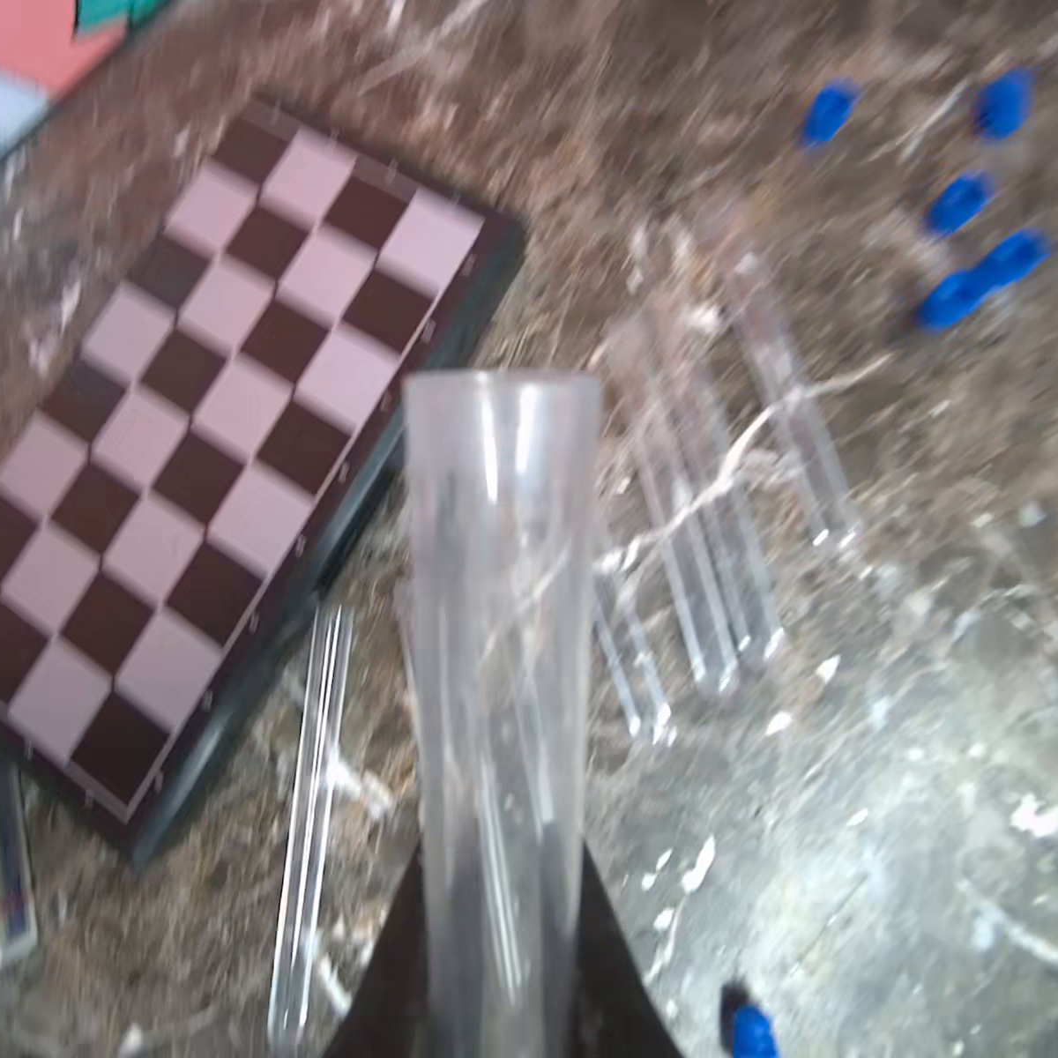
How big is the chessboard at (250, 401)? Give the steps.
True span ≈ 27.1 cm
Edges: (16, 755), (407, 165)
Apparent span = √((407 - 16)² + (755 - 165)²) = 708 px
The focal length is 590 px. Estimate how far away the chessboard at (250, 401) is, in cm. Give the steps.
Depth = focal length × true span / apparent span = 590 × 27.1 / 708 = 22.6 cm
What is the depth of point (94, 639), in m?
0.231
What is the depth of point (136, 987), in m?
0.234
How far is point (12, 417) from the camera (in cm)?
28.6
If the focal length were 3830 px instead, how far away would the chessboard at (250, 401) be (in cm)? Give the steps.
Depth = focal length × true span / apparent span = 3830 × 27.1 / 708 = 146.6 cm
